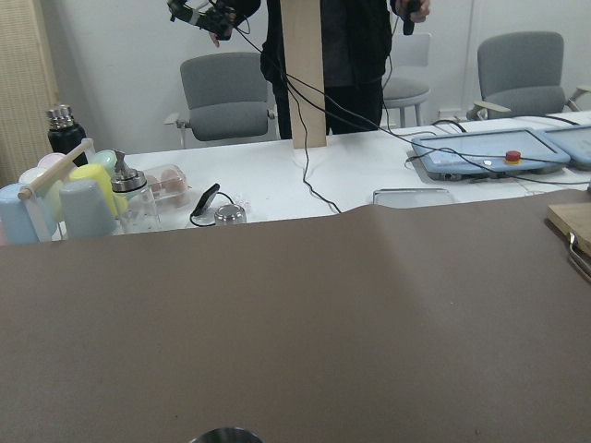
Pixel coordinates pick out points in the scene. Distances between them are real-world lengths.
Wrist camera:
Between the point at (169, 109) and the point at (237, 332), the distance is 222 centimeters.
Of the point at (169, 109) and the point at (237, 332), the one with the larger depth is the point at (169, 109).
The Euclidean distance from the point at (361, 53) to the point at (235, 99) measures 105 centimeters.
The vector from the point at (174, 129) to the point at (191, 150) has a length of 130 centimeters.
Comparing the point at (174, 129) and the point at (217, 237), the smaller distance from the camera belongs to the point at (217, 237).
